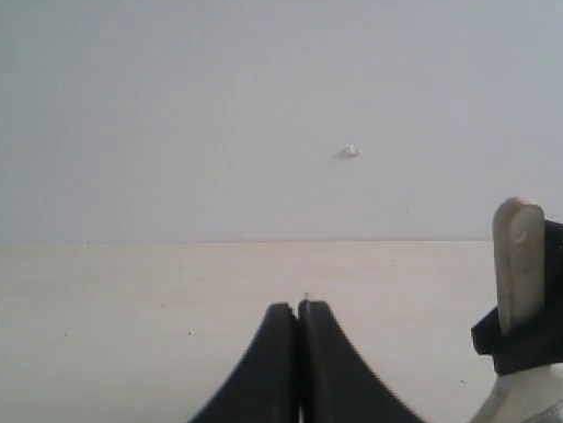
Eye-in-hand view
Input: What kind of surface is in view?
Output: A plain, pale flat surface
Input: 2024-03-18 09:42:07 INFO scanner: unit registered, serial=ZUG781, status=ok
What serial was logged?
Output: ZUG781
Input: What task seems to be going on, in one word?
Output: Unclear
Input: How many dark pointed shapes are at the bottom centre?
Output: There is one dark pointed shape at the bottom centre.
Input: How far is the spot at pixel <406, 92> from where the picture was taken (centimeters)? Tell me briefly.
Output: I'd say 65.0 centimetres.
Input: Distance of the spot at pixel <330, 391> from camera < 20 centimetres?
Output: yep
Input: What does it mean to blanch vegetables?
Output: Boil briefly, then chill in ice water
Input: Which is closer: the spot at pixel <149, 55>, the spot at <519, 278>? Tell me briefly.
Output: The spot at <519, 278>, it seems.
